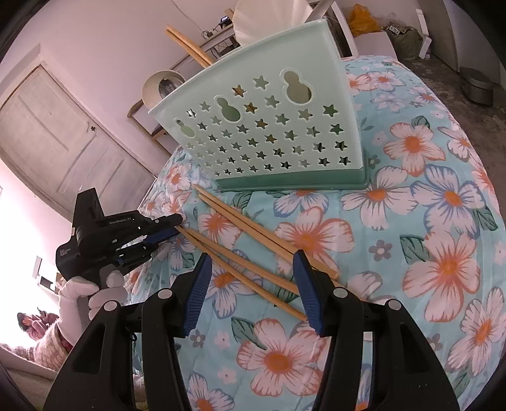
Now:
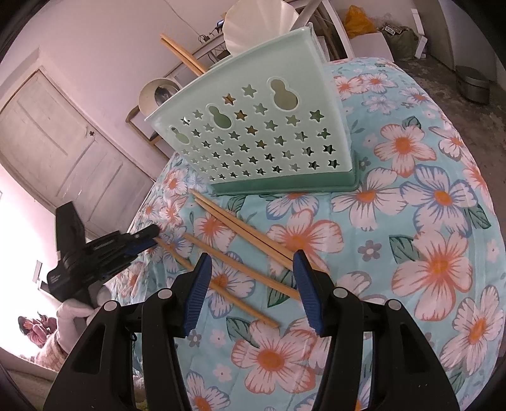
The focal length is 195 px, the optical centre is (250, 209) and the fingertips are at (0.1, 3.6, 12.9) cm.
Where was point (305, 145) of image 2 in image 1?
[317, 141]
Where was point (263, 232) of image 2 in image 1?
[271, 230]
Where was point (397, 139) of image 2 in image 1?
[406, 138]
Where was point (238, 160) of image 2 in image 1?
[245, 155]
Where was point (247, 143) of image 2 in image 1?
[256, 137]
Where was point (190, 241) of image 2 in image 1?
[195, 237]
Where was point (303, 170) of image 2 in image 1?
[313, 166]
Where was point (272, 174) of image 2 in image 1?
[280, 170]
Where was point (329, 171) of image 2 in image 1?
[339, 168]
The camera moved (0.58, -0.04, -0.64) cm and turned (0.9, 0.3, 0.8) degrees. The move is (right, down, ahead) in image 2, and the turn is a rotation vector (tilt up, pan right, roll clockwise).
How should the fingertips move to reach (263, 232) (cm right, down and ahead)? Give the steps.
Match in image 1: (271, 230)
Lens distortion: small
With the camera's turn undone = (271, 230) rotated by (-0.9, -0.3, -0.8) degrees = (270, 233)
Shift in x = 270 - 263 = 7 px, too small to triangulate
Depth by eye ~ 18.3 cm
Right of the camera = (x - centre x) * depth / focal length = (263 - 250) * 18.3 / 195 = 1.2 cm
Down from the camera = (y - centre y) * depth / focal length = (232 - 209) * 18.3 / 195 = 2.2 cm
From the fingertips = (right, down, depth) - fingertips = (1.2, 2.2, 18.3) - (0.1, 3.6, 12.9) = (1.1, -1.4, 5.4) cm
Is that point where the fingertips would close? no
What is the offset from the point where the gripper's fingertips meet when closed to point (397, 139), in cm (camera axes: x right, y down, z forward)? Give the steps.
Match in image 1: (406, 138)
Lens distortion: too large to triangulate
Depth by eye ~ 14.5 cm
Right of the camera ~ 14.8 cm
Down from the camera ~ -7.0 cm
From the fingertips = (right, down, depth) - fingertips = (14.8, -7.0, 14.5) - (0.1, 3.6, 12.9) = (14.7, -10.6, 1.6) cm
Is that point where the fingertips would close? no
